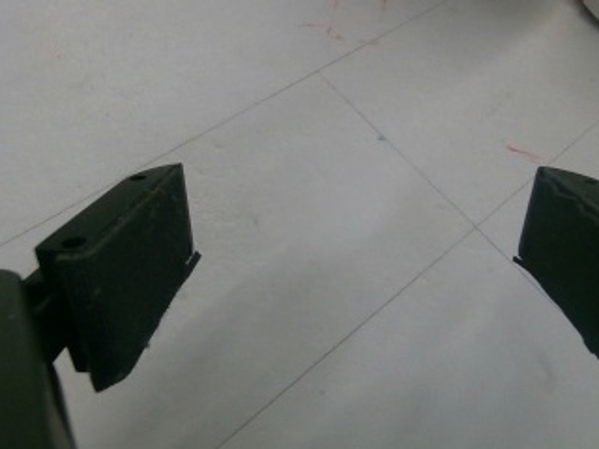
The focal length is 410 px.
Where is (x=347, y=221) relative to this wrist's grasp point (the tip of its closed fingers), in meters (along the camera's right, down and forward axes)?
(0.004, 0.004, 0.037)

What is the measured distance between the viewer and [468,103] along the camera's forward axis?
0.169m

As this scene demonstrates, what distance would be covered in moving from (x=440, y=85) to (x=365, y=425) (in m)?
0.139

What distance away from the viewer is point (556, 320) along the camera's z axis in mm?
128

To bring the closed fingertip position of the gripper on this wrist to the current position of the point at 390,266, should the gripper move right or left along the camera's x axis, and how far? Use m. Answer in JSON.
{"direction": "right", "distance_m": 0.018}

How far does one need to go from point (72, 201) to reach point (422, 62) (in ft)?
0.498

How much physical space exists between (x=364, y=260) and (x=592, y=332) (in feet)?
0.238

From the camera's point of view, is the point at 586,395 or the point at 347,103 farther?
the point at 347,103

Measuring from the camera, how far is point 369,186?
0.150 metres

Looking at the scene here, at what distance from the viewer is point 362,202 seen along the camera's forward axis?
0.147m

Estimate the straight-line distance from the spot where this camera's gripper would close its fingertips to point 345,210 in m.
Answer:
0.039

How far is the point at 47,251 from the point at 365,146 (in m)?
0.118

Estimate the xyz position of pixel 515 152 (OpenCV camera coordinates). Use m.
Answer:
(0.088, -0.029, 0.158)

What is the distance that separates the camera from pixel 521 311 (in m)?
0.129

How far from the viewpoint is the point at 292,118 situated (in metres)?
0.163

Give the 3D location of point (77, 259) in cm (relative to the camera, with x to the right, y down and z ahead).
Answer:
(-3.4, 0.5, 6.5)

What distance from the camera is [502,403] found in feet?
0.384

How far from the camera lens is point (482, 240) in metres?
0.141

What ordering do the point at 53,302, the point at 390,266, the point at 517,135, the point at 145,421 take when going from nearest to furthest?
1. the point at 53,302
2. the point at 145,421
3. the point at 390,266
4. the point at 517,135

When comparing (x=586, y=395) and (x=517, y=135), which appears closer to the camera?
(x=586, y=395)

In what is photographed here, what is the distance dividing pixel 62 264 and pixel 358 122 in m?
0.124

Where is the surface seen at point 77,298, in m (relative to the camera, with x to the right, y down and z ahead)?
(-0.035, 0.012, 0.067)

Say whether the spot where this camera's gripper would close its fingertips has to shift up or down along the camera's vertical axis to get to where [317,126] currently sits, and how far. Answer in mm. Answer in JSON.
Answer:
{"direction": "up", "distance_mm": 35}

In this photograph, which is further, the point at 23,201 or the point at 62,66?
the point at 62,66

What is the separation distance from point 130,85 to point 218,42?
4.2cm

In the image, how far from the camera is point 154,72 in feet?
0.568

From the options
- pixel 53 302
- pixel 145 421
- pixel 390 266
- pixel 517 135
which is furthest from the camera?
pixel 517 135
